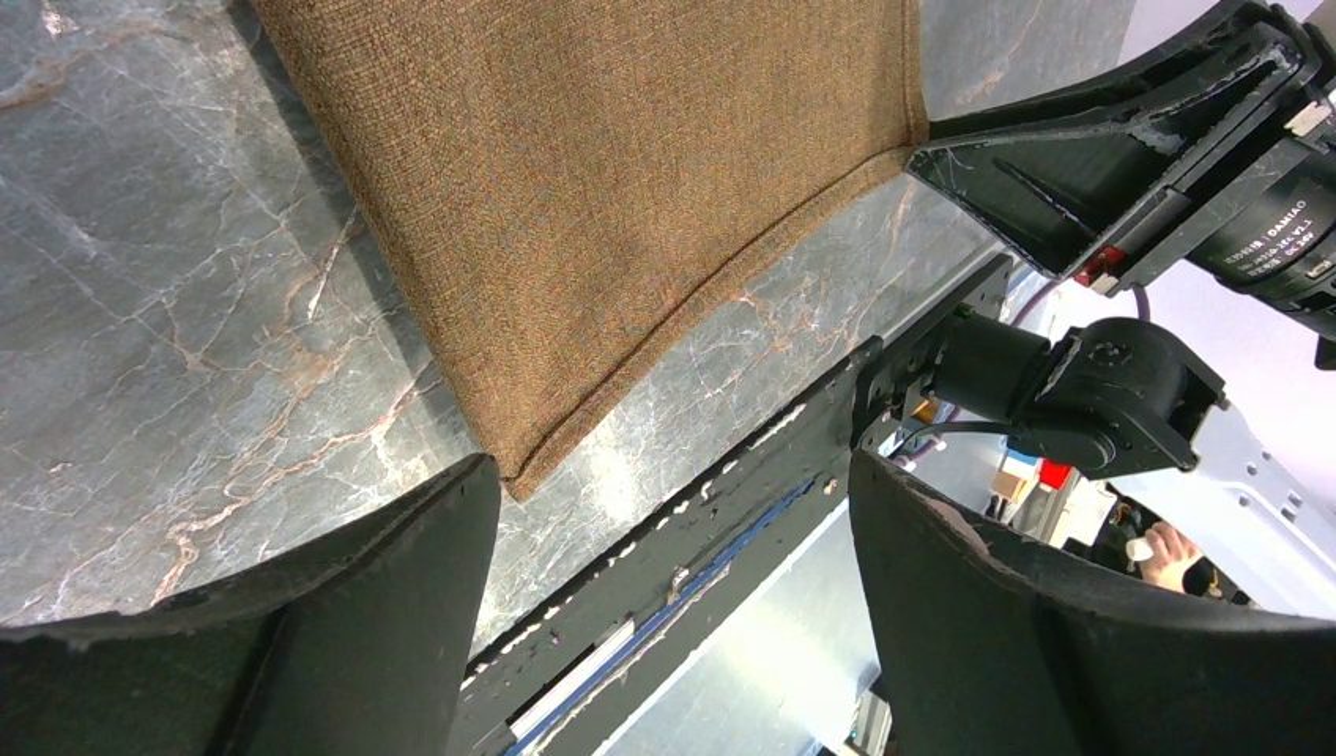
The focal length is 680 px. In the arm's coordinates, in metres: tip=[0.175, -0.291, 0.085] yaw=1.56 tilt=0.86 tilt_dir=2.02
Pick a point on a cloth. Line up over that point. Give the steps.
Cloth: at (596, 148)
Where the gripper would land: (497, 363)
Error right in the picture ≈ 0.045 m
Error up in the picture ≈ 0.049 m
Picture right, in the arm's axes = (cos(yaw), sin(yaw)) = (cos(1.56), sin(1.56)) = (0.011, 1.000)
Picture up, in the arm's axes = (-sin(yaw), cos(yaw)) = (-1.000, 0.011)
Move = error right * picture right + error up * picture up = 0.045 * (0.011, 1.000) + 0.049 * (-1.000, 0.011) = (-0.049, 0.046) m
Target = tip + move = (0.175, -0.291) + (-0.049, 0.046) = (0.126, -0.245) m
Length of the move = sqrt((-0.049)^2 + 0.046^2) = 0.067 m
Lined up to begin with (within 0.02 m)? 0.067 >= 0.02, so no
